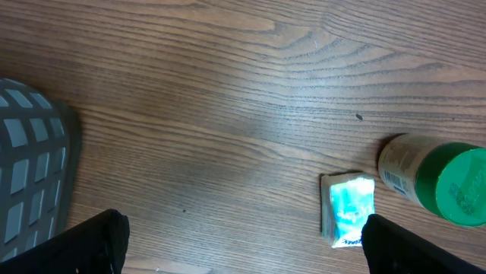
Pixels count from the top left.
Relative to the gripper, how far over to the left or right is the teal plastic packet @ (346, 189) (millimeters)? A rough figure will do. Positive means right.
+104

Which way, and how far, should the hand shift sideways to be centered on the grey basket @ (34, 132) (millimeters)? A rough figure will do. Use signs: + is right.
-152

Determine if the end effector, advanced 63 millimeters along its pointing direction, would still be short of the grey basket.
Yes

The teal plastic packet: how far in front of the fingers, along the direction the hand points (millimeters)? A rough figure will do.
131

